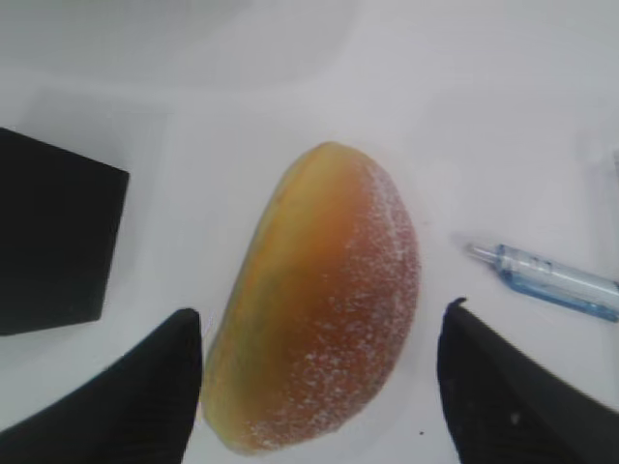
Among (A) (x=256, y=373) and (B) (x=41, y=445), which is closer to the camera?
(B) (x=41, y=445)

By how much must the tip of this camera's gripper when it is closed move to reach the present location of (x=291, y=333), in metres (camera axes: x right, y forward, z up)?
(-0.008, 0.025, -0.004)

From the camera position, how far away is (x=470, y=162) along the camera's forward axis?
200 mm

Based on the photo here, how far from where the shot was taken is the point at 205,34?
0.749ft

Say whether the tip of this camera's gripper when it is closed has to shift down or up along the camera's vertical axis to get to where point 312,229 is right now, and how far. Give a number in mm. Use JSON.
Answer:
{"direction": "up", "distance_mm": 27}

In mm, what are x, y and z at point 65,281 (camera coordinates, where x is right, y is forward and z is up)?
(-99, 194, -27)

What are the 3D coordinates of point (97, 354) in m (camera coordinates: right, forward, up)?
(-0.098, 0.220, -0.064)

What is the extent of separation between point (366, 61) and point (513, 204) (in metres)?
0.09

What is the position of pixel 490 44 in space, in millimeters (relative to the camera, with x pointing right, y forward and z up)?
(77, 205, 73)

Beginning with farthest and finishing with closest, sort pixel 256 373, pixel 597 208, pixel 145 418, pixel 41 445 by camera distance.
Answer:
1. pixel 597 208
2. pixel 256 373
3. pixel 145 418
4. pixel 41 445

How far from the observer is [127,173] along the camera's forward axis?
0.734ft

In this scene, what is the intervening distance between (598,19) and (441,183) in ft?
0.30

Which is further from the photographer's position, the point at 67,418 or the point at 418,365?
the point at 418,365

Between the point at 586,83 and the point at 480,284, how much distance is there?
0.09 metres

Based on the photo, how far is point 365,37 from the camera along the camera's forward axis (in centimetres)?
21.4

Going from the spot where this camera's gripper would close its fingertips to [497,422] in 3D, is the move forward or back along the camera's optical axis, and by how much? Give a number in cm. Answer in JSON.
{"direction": "back", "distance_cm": 3.4}

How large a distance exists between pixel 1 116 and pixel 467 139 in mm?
228

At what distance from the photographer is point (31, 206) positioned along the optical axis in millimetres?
168

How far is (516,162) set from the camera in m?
0.20

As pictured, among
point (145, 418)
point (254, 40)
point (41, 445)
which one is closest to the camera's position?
point (41, 445)

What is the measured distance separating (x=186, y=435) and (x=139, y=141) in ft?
0.51

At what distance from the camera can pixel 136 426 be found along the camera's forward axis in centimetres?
8.1

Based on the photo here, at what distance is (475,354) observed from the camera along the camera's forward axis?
0.10 meters

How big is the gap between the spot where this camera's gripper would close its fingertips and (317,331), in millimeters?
23

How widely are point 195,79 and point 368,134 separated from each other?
87 mm

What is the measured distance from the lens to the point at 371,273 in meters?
0.15

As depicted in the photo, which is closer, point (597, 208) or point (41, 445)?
point (41, 445)
